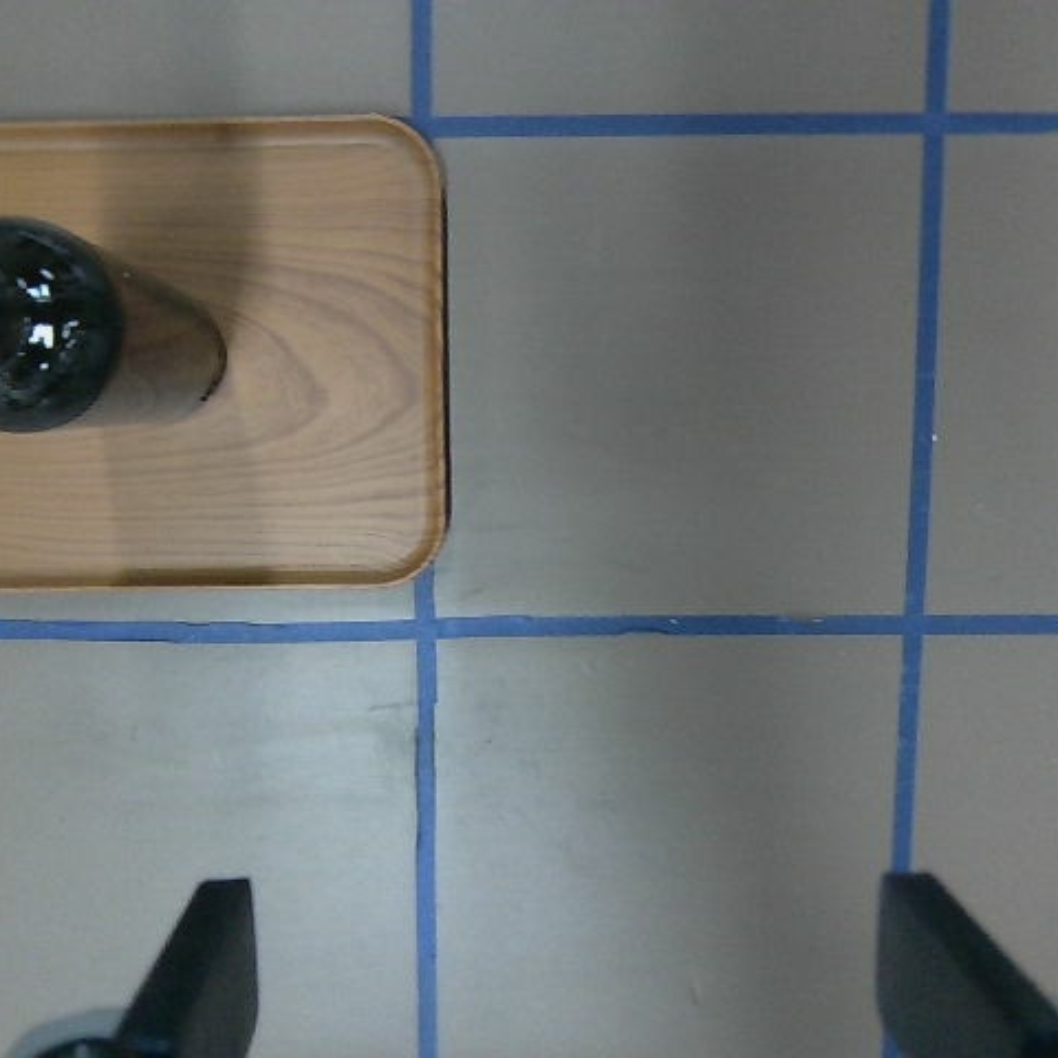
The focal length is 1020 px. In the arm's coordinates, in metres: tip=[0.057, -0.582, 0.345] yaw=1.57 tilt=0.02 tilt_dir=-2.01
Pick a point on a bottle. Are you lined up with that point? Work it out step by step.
Bottle: at (20, 325)
Where the gripper would land: (517, 579)
Gap right in the picture ≈ -0.149 m
Gap up in the picture ≈ 0.106 m
Picture right, in the arm's axes = (cos(yaw), sin(yaw)) = (cos(1.57), sin(1.57)) = (0.001, 1.000)
Picture up, in the arm's axes = (-sin(yaw), cos(yaw)) = (-1.000, 0.001)
Move = gap right · picture right + gap up · picture up = -0.149 · (0.001, 1.000) + 0.106 · (-1.000, 0.001) = (-0.106, -0.149) m
New position = tip + move = (0.057, -0.582) + (-0.106, -0.149) = (-0.049, -0.731) m
Length of the move = √((-0.106)² + (-0.149)²) = 0.183 m
Lined up (within 0.02 m)? 0.183 ≥ 0.02, so no
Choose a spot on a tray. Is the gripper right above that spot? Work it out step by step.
Tray: at (300, 225)
Where the gripper would land: (517, 579)
Gap right in the picture ≈ -0.102 m
Gap up in the picture ≈ 0.172 m
Picture right, in the arm's axes = (cos(yaw), sin(yaw)) = (cos(1.57), sin(1.57)) = (0.001, 1.000)
Picture up, in the arm's axes = (-sin(yaw), cos(yaw)) = (-1.000, 0.001)
Move = gap right · picture right + gap up · picture up = -0.102 · (0.001, 1.000) + 0.172 · (-1.000, 0.001) = (-0.172, -0.102) m
New position = tip + move = (0.057, -0.582) + (-0.172, -0.102) = (-0.115, -0.684) m
Length of the move = √((-0.172)² + (-0.102)²) = 0.200 m
Lined up (within 0.02 m)? 0.200 ≥ 0.02, so no
